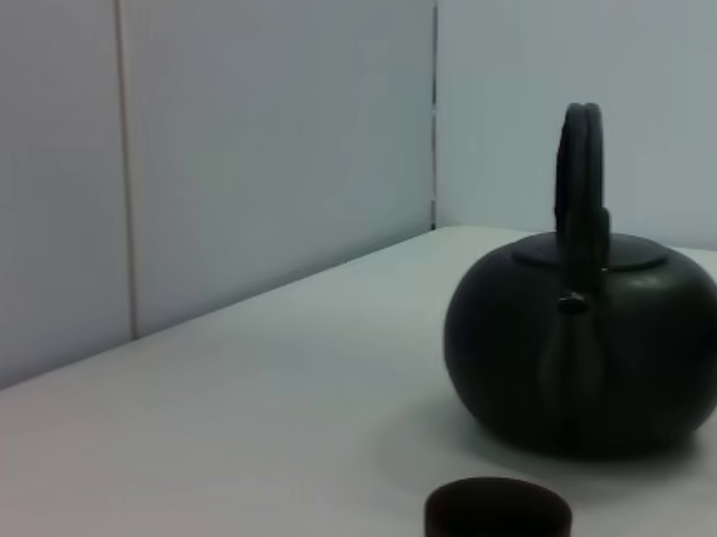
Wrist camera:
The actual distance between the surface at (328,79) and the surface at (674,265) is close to 16.3 inches.
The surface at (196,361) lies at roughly 24.7 inches from the camera.
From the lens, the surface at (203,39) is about 27.1 inches away.
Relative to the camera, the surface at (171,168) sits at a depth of 26.8 inches.
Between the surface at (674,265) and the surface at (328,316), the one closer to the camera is the surface at (674,265).
